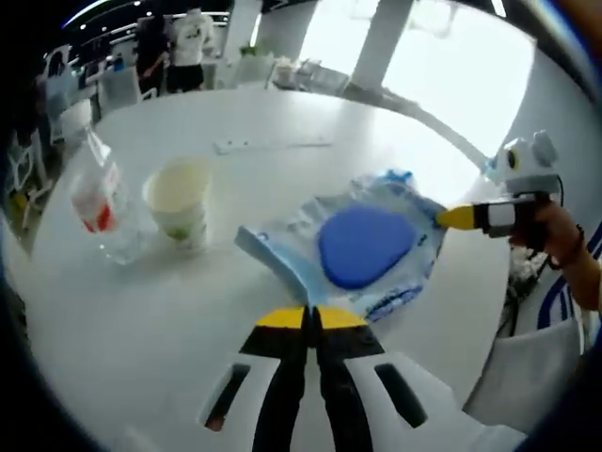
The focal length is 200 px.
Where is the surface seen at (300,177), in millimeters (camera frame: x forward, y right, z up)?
(335, -15, 75)

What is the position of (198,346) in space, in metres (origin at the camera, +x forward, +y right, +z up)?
(0.130, -0.097, -0.109)

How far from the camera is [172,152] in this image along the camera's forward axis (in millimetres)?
302

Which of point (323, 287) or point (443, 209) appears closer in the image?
point (323, 287)

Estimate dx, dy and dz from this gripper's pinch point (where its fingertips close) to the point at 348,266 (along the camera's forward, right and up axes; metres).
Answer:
(0.033, 0.035, 0.013)

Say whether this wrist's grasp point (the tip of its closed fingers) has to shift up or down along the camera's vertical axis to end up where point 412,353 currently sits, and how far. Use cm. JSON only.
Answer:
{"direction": "down", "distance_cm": 10.0}

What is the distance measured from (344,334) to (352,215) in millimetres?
130

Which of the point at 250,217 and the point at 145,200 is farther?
the point at 250,217

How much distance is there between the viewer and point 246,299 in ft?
0.58

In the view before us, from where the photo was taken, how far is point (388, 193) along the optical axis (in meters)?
0.22

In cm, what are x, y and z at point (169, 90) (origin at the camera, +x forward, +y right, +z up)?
(146.6, -156.6, 146.4)

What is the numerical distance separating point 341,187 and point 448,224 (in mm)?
202

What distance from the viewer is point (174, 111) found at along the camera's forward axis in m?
0.44

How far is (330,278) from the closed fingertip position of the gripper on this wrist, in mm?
34

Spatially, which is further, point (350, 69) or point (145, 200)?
point (350, 69)

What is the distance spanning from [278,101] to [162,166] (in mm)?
558

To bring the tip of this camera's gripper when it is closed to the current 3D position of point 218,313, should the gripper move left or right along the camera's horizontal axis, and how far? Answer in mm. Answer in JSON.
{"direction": "left", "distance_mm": 81}

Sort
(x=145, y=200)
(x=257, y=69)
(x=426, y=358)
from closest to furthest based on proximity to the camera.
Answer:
(x=145, y=200)
(x=426, y=358)
(x=257, y=69)

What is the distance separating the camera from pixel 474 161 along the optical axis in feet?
4.76

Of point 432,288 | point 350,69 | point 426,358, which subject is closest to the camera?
point 426,358

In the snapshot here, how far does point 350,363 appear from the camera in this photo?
58 millimetres

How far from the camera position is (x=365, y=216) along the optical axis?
194 millimetres

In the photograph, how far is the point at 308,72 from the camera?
2.21 m

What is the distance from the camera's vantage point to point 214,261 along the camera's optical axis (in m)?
0.19

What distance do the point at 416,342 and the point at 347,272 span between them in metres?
0.14

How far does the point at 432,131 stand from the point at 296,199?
1817 mm

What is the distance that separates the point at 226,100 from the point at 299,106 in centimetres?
27.3
